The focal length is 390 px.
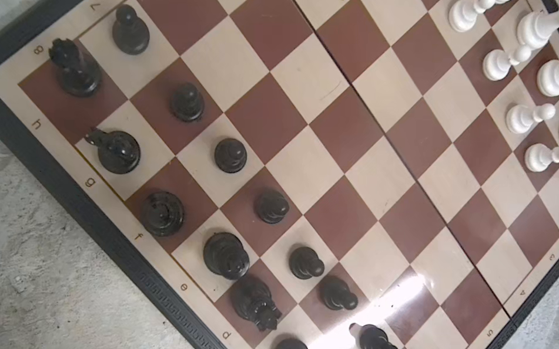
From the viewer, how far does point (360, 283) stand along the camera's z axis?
21.2 cm

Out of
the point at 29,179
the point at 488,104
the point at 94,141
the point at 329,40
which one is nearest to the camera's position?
the point at 94,141

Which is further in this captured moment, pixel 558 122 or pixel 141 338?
pixel 558 122

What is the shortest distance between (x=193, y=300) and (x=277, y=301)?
0.04 meters

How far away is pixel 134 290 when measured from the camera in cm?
19.7

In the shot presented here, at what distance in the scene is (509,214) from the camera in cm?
24.2

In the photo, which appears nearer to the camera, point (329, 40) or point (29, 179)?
point (29, 179)

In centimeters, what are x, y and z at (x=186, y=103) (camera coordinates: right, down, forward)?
(-4.4, -2.9, 19.0)

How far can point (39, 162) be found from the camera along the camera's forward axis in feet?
0.58

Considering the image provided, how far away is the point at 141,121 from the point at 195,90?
29mm

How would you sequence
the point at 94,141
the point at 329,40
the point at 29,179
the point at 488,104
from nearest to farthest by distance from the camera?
the point at 94,141, the point at 29,179, the point at 329,40, the point at 488,104

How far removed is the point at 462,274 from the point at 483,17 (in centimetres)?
14.3

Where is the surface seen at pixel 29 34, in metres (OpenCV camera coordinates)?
(-0.109, -0.055, 0.181)

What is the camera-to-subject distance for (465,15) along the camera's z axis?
0.760ft

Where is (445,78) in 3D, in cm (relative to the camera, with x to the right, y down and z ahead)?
(9.5, -5.0, 23.5)

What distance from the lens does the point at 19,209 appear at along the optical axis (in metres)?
0.19

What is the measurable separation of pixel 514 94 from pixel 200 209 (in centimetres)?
20.0

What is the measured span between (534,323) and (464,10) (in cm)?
19.7

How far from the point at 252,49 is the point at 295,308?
0.13 meters

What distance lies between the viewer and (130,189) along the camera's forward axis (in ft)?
0.61

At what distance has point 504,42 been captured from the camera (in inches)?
9.80

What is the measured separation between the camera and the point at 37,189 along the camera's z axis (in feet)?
0.62

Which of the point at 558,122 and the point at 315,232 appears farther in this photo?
the point at 558,122
